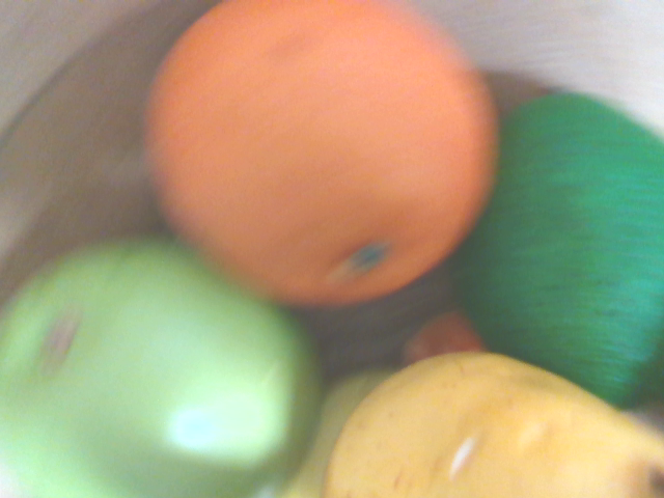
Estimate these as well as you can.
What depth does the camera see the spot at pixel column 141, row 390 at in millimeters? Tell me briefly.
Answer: Maybe 134 mm.
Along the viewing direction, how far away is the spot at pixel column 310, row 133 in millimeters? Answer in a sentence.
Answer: I'd estimate 128 mm.
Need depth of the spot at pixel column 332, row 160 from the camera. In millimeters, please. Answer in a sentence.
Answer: Its depth is about 130 mm.
